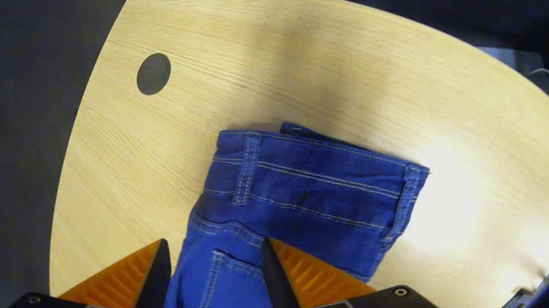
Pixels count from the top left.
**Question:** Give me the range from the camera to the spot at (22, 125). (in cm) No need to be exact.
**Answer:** ~21 cm.

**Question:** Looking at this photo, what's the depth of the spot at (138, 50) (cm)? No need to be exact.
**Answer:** ~27 cm.

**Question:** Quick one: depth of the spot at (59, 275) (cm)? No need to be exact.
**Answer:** ~34 cm.

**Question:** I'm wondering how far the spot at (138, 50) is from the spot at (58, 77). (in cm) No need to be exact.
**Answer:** ~12 cm.

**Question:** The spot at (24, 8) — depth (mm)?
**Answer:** ~136 mm.

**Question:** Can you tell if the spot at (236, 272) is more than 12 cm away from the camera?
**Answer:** Yes.

